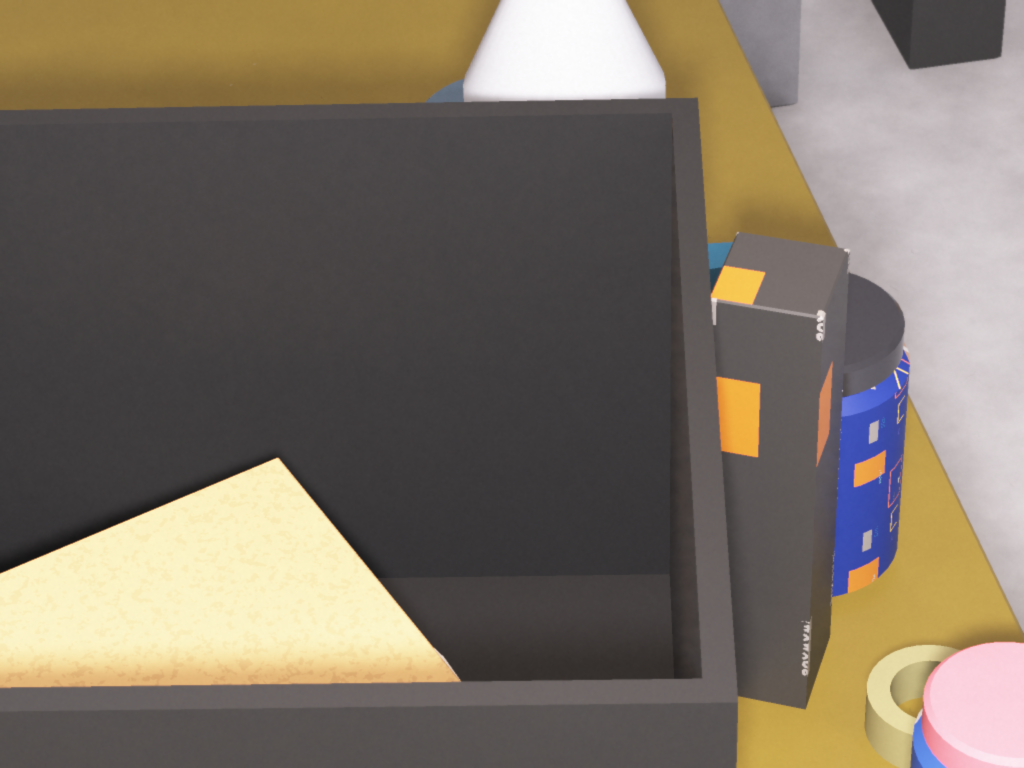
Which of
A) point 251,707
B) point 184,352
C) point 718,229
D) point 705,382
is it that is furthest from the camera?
point 718,229

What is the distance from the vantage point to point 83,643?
3.318ft

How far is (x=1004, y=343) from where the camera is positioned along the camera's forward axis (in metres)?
2.338

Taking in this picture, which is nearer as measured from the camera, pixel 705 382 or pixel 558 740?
pixel 558 740

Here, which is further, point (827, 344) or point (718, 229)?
point (718, 229)

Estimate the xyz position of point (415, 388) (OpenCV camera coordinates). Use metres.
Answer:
(-0.036, 0.002, 1.117)

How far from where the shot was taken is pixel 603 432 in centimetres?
112.9

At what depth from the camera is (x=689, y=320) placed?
37.21 inches

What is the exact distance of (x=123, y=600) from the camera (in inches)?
40.39

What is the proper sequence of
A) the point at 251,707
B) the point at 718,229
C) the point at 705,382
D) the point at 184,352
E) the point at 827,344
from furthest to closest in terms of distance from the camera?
1. the point at 718,229
2. the point at 184,352
3. the point at 827,344
4. the point at 705,382
5. the point at 251,707

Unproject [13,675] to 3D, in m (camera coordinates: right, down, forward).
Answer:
(-0.167, 0.098, 1.000)

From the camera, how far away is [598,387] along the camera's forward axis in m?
1.115

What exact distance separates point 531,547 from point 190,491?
13.5cm

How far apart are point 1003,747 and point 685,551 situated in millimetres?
121

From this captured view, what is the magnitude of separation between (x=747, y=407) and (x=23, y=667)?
0.263 m

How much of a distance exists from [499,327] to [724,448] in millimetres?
103

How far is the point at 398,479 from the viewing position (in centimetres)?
114.5

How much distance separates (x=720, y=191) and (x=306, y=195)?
364mm

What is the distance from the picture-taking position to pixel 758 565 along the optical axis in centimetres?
107.8

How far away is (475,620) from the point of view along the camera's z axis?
3.793 ft

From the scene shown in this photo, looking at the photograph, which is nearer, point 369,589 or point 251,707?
point 251,707

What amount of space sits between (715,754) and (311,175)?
319mm

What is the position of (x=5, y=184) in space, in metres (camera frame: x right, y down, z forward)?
(-0.180, -0.071, 1.061)
